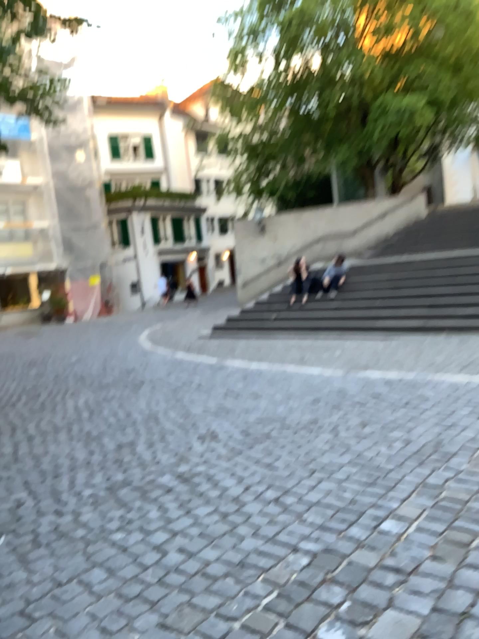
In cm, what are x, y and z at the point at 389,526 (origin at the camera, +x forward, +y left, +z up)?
(273, -77, -109)

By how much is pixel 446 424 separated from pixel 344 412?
935 mm

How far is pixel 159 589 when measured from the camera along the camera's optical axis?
2.39m

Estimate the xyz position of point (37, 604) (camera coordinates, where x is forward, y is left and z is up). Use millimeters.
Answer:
(2389, 897, -1301)

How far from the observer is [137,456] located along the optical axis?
168 inches

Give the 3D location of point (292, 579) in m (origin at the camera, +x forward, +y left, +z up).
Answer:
(2.35, -0.24, -1.17)

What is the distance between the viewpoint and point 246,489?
335 cm

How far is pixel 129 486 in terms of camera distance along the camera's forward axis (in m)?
3.64

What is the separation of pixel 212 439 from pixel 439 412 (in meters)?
1.98

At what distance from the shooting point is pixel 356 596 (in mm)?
2180

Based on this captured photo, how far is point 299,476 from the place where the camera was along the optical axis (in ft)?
11.4

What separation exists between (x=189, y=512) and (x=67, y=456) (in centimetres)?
177

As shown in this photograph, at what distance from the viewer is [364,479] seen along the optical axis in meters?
3.33

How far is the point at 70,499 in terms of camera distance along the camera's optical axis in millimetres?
3564

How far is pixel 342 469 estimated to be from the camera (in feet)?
11.6

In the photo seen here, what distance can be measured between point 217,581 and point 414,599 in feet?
2.76
